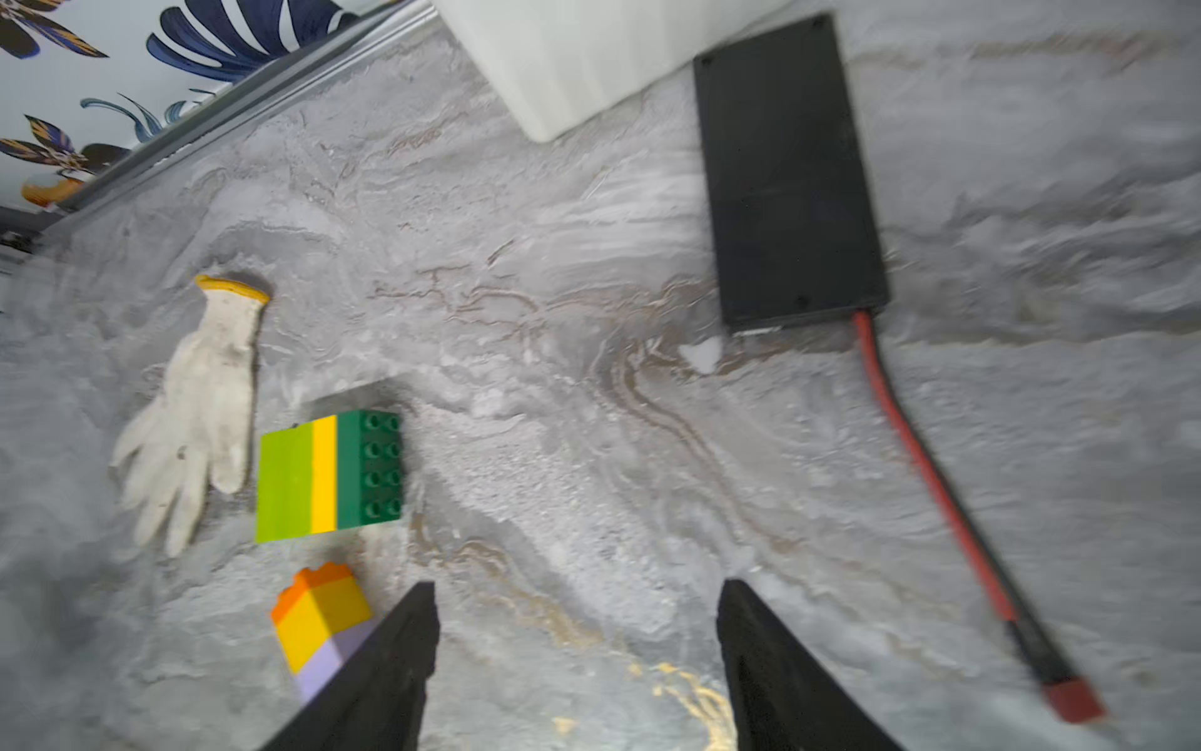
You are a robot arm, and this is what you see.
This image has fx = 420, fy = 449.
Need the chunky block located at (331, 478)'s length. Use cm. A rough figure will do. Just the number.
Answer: 9
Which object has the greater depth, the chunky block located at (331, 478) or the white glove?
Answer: white glove
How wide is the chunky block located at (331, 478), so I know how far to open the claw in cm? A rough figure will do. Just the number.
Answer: 6
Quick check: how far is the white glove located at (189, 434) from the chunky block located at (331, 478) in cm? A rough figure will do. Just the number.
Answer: 19
